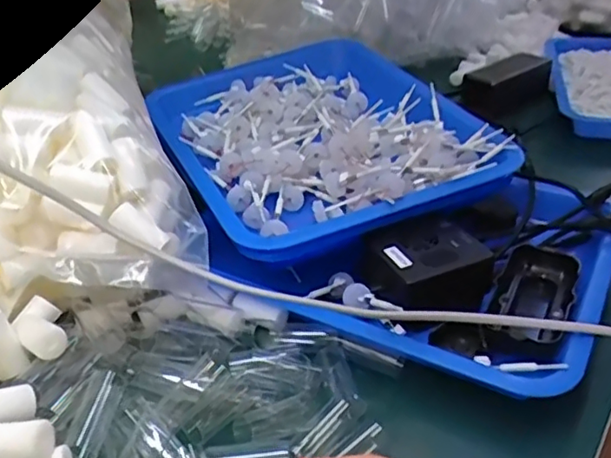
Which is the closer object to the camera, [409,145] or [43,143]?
[43,143]

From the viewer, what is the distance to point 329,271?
0.479m

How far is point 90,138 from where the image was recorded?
0.407m

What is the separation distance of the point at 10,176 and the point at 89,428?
0.164m

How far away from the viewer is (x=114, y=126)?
1.358 ft

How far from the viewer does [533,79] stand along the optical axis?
716mm

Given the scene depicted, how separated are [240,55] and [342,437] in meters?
0.639

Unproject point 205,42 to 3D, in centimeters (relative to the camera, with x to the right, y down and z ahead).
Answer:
(-18.0, -33.6, 107.0)

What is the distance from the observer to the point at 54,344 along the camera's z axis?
14.10 inches

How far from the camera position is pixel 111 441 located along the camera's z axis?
35.4 centimetres

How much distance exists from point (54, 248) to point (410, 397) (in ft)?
0.840

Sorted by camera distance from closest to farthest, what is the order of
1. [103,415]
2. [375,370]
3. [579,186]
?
[103,415] → [375,370] → [579,186]

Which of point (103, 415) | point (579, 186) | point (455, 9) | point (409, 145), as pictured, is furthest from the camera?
point (455, 9)

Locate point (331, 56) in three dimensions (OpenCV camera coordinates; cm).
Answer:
(2.8, -19.0, 65.6)

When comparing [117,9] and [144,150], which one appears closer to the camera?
[144,150]

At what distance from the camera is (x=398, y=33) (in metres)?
0.839

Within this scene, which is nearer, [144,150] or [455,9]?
[144,150]

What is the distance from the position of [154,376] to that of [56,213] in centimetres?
12.5

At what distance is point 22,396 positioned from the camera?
34.4 centimetres

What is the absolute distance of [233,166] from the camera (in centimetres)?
51.5

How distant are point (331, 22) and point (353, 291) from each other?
50.5cm

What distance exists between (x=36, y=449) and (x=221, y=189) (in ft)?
0.823

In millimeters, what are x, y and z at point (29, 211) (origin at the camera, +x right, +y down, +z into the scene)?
(-180, -12, 389)
